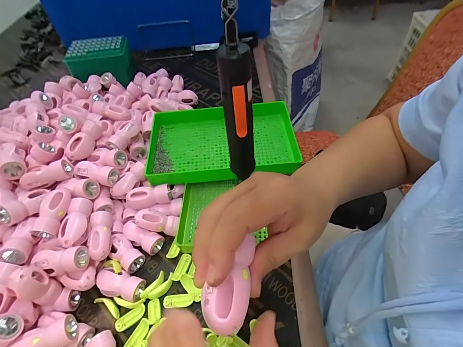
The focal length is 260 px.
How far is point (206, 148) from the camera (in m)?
0.433
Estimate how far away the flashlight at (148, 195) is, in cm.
40.4
